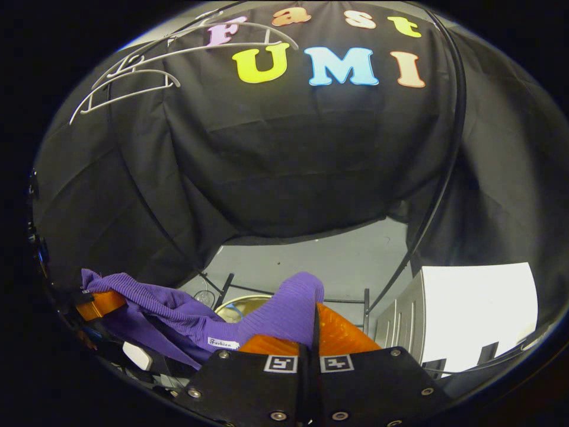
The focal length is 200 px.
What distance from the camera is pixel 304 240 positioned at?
47.73 inches

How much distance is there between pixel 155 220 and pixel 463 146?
1357 millimetres

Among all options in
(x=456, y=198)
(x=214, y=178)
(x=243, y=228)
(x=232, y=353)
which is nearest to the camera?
(x=232, y=353)

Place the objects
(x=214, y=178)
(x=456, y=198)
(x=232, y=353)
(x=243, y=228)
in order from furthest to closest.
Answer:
(x=243, y=228) → (x=214, y=178) → (x=456, y=198) → (x=232, y=353)

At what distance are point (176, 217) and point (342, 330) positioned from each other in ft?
3.651

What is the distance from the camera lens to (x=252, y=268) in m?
1.107

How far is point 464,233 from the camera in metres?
0.605

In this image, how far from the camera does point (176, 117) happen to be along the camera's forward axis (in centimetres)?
84.0

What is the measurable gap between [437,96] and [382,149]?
1.798 ft

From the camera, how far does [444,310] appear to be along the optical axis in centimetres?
25.8

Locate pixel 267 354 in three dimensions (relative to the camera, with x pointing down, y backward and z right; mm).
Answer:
(75, -66, -11)

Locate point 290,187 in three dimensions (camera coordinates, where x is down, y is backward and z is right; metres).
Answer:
(-0.165, -1.066, 0.033)

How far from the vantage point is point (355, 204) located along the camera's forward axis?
1125 millimetres

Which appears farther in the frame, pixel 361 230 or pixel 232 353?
pixel 361 230

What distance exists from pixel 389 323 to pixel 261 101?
4.126 ft

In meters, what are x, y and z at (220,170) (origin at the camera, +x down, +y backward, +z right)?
(-0.276, -1.021, -0.372)

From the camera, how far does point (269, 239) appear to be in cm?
125.6

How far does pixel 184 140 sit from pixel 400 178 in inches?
52.26

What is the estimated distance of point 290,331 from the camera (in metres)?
0.093

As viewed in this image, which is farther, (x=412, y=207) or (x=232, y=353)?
(x=412, y=207)

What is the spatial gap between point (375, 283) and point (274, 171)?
89.4cm

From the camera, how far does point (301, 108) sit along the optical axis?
818mm

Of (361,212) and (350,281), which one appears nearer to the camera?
(350,281)
